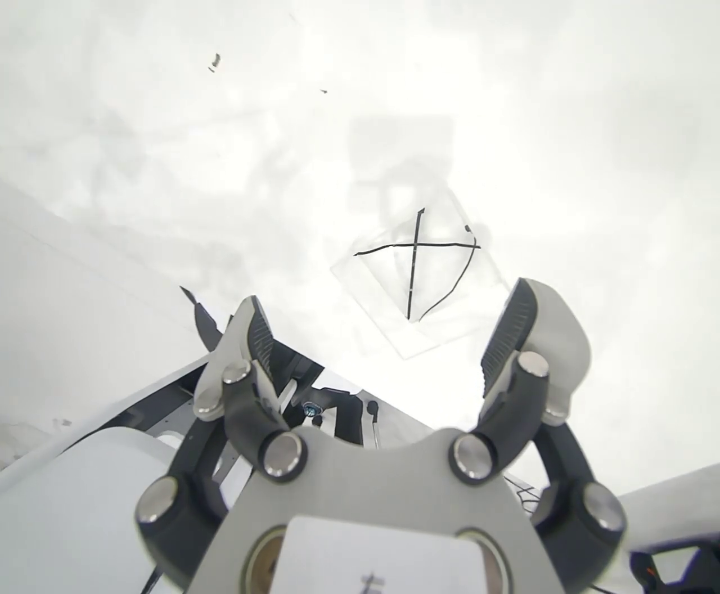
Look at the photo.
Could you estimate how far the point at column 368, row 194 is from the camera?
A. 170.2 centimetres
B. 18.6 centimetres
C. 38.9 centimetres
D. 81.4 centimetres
B. 18.6 centimetres
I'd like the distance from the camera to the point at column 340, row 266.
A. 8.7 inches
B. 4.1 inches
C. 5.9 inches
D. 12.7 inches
A. 8.7 inches
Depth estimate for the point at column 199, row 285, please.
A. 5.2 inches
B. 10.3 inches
B. 10.3 inches
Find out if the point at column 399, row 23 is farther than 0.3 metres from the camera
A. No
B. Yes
A. No
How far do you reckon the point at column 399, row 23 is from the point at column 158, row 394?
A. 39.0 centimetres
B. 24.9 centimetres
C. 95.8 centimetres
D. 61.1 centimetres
D. 61.1 centimetres
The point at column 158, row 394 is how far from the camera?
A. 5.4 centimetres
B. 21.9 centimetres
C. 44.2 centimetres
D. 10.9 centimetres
C. 44.2 centimetres
